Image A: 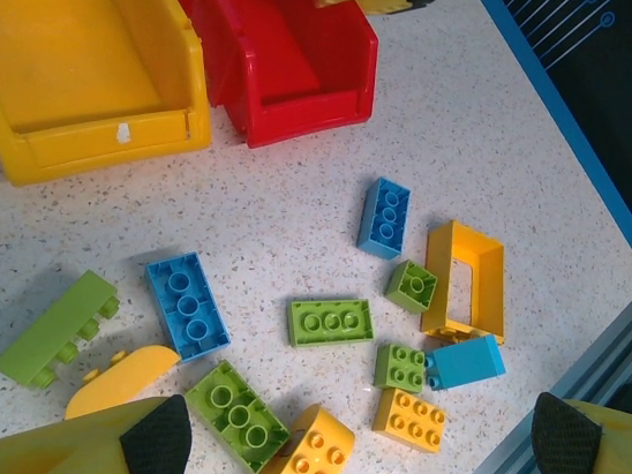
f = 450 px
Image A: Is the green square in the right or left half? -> Right.
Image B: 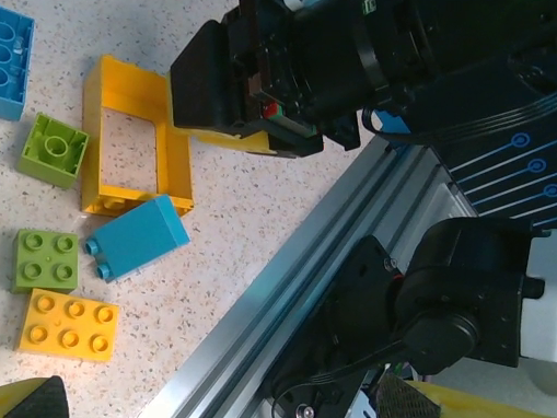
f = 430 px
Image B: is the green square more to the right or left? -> Left.
